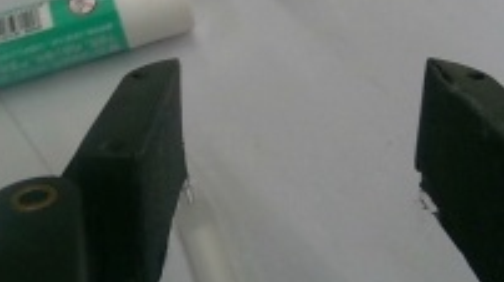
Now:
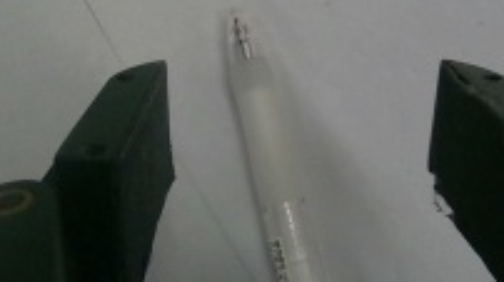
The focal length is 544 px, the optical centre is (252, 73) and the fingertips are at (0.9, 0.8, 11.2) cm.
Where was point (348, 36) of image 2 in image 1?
[276, 169]
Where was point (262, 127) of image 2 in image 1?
[208, 261]
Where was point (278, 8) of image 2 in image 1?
[213, 154]
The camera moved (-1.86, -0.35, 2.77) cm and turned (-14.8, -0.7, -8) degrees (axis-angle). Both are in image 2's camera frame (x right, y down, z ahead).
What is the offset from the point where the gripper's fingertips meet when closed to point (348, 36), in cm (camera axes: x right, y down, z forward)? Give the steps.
In image 1: (276, 169)
Lens distortion: small
With the camera's turn undone = (276, 169) rotated by (14.8, 0.7, 8) degrees = (279, 31)
Shift in x = 279 − 348 = -69 px
Pixels from centre = 279 − 252 = 27 px
Depth = (focal length × move right − pixels from centre × move ahead) / shift = (544 × (-1.86) − 27 × 2.77) / (-69) = (-1011.84 − 74.79) / (-69) = -1086.63 / (-69) = 15.7 cm
Right of the camera = (x − centre x) × depth / focal length = (348 − 252) × 15.7 / 544 = 2.8 cm
Down from the camera = (y − centre y) × depth / focal length = (36 − 73) × 15.7 / 544 = -1.1 cm
From the fingertips = (right, down, depth) − fingertips = (2.8, -1.1, 15.7) − (0.9, 0.8, 11.2) = (1.9, -1.9, 4.5) cm
Between the fingers? no
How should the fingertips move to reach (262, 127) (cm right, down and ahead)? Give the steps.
In image 1: (208, 261)
Lens distortion: small
With the camera's turn undone = (208, 261) rotated by (14.8, 0.7, 8) degrees = (202, 107)
Shift in x = 202 − 262 = -60 px
Pixels from centre = 202 − 252 = -50 px
Depth = (focal length × move right − pixels from centre × move ahead) / shift = (544 × (-1.86) − (-50) × 2.77) / (-60) = (-1011.84 − (-138.5)) / (-60) = -873.34 / (-60) = 14.6 cm
Right of the camera = (x − centre x) × depth / focal length = (262 − 252) × 14.6 / 544 = 0.3 cm
Down from the camera = (y − centre y) × depth / focal length = (127 − 73) × 14.6 / 544 = 1.4 cm
From the fingertips = (right, down, depth) − fingertips = (0.3, 1.4, 14.6) − (0.9, 0.8, 11.2) = (-0.6, 0.6, 3.4) cm
Between the fingers? no
